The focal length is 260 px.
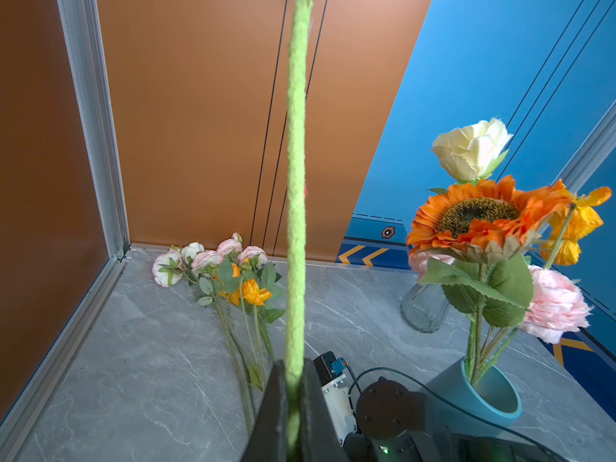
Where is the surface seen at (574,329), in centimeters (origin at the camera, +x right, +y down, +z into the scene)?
(26.6, 9.2, 27.8)

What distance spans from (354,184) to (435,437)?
1.804 feet

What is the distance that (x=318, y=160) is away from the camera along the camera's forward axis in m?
0.643

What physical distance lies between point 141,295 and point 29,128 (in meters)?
0.335

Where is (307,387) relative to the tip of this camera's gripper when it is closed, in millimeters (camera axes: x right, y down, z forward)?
(6, -6, -17)

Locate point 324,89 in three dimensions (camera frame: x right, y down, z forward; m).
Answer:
(0.034, -0.287, 0.556)

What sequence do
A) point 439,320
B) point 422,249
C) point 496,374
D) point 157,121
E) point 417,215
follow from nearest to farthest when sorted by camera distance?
point 422,249 < point 417,215 < point 496,374 < point 157,121 < point 439,320

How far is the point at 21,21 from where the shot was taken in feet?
1.072

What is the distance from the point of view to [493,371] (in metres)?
0.361

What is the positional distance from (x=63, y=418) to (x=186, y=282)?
28.8 centimetres

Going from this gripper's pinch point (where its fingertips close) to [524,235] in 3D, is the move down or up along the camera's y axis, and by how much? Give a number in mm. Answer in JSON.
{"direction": "up", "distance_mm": 47}

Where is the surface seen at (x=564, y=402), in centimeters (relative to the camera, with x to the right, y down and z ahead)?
(57.6, 36.1, 62.8)

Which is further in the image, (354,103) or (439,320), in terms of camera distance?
(439,320)

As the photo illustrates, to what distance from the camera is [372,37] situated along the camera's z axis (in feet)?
1.702

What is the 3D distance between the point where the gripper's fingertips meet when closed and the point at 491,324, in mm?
255

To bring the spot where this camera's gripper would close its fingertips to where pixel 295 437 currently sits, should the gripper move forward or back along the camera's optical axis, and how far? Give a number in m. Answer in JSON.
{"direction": "back", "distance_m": 0.019}

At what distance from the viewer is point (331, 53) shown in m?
0.520

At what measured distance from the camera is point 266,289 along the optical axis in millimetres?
587

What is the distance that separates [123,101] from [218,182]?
0.792 feet

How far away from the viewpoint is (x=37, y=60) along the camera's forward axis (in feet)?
1.176

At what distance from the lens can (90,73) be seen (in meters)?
0.447

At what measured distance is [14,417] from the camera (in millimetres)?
352

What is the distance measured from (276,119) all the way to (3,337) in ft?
1.880

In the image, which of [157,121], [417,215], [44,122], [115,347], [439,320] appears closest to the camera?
[417,215]

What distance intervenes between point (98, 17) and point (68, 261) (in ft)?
1.385

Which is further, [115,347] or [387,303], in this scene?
[387,303]

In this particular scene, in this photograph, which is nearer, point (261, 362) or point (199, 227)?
point (261, 362)
